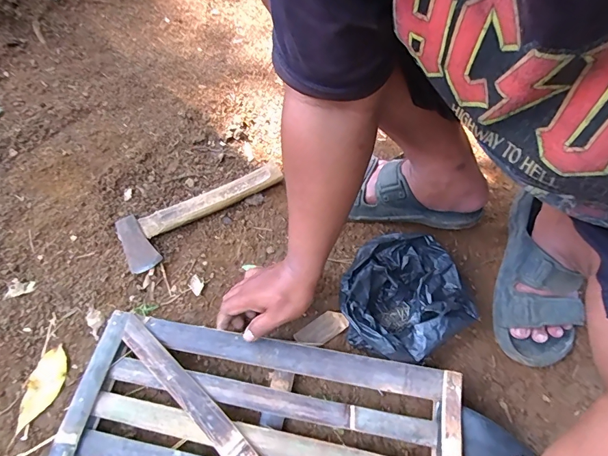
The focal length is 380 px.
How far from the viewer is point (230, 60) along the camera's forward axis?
76.5 centimetres

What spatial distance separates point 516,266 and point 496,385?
0.573ft

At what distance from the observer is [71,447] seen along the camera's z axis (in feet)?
1.486

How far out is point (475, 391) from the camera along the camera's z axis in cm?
52.9

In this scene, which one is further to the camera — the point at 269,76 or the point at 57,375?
the point at 269,76

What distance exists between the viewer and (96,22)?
759mm

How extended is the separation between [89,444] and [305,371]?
0.884ft

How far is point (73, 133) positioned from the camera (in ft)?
2.113

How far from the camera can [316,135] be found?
0.371 meters

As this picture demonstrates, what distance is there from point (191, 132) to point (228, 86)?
13.0cm

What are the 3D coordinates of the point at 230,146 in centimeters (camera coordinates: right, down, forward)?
(-12.9, -14.3, 66.9)

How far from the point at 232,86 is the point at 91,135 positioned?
10.32 inches

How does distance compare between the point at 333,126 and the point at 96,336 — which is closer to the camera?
the point at 333,126

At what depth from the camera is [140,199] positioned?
611 millimetres

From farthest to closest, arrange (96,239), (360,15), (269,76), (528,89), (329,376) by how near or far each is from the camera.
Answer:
1. (269,76)
2. (96,239)
3. (329,376)
4. (360,15)
5. (528,89)

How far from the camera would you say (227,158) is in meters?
0.662

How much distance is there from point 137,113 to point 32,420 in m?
0.479

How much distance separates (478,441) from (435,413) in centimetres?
5.2

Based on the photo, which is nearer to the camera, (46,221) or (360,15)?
(360,15)

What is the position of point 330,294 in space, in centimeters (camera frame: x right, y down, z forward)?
(4.1, 10.1, 58.7)

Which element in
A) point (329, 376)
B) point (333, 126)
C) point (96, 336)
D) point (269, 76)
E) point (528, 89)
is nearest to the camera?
point (528, 89)

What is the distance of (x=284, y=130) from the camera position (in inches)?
15.10

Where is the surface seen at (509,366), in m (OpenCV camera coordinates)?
(0.296, 0.200, 0.551)
